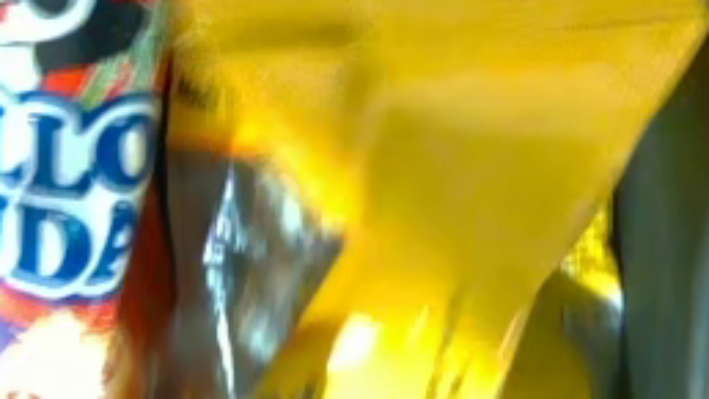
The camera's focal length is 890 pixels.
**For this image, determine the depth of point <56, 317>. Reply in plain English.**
Estimated at 115 millimeters.

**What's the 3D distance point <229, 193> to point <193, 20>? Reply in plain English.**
About 24 millimeters apart.

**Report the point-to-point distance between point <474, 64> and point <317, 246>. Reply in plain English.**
Close to 31 millimeters.

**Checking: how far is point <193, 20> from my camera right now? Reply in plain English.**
Maybe 112 millimeters.

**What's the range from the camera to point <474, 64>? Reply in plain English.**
Around 112 millimeters.

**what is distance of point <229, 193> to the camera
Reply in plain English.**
Close to 120 millimeters.

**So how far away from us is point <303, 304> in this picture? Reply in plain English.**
Close to 120 millimeters.

